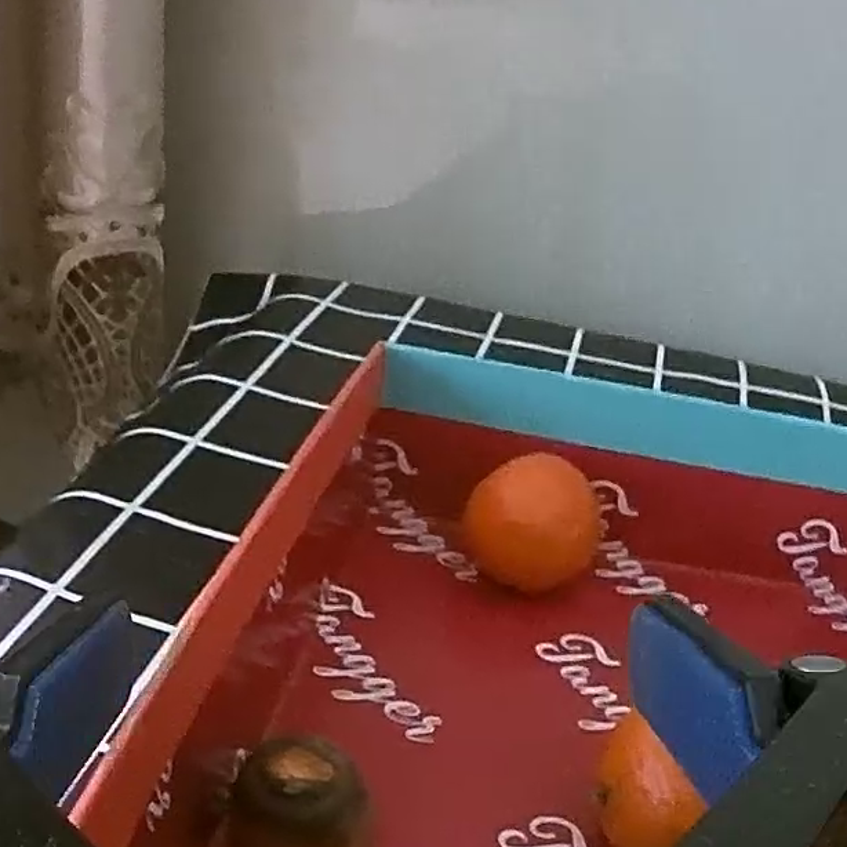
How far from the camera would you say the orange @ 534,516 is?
That's 27.7 cm.

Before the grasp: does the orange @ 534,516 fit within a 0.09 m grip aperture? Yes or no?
yes

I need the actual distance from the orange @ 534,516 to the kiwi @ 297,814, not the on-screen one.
That's roughly 11.6 cm.

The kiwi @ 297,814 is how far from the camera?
Around 18.7 cm.

